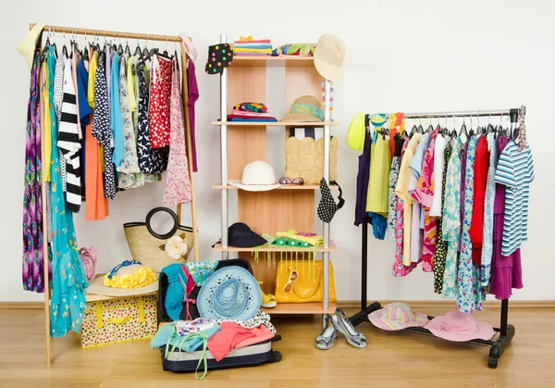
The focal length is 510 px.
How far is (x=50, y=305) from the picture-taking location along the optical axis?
2.92 metres

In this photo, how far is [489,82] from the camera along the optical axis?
12.2 ft

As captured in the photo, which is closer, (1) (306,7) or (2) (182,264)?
(2) (182,264)

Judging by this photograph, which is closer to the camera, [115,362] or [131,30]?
[115,362]

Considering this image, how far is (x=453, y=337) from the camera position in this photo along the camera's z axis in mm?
2947

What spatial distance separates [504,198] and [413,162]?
51cm

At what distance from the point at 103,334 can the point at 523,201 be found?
2515mm

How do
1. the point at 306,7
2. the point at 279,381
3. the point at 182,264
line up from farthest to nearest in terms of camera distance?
the point at 306,7
the point at 182,264
the point at 279,381

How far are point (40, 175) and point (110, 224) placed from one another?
931 mm

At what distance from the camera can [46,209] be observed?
2.85 metres

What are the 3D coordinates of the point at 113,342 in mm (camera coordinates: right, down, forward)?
(-1003, 904, 3107)

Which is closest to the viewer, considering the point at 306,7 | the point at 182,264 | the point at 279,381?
the point at 279,381

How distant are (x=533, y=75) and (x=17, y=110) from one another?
3.73 meters

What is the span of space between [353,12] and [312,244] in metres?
1.71

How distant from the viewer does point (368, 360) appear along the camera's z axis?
9.28 ft

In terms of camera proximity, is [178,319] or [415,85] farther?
[415,85]

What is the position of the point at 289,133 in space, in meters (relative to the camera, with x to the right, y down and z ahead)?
(0.08, -0.40, 3.42)

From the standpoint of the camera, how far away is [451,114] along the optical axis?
2930 mm

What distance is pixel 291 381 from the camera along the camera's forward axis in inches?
102

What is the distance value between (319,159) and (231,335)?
1.24 meters

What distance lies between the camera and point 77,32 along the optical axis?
2.92 m

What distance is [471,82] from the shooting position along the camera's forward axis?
371 centimetres

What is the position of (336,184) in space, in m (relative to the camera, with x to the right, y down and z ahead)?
(0.37, -0.06, 3.23)
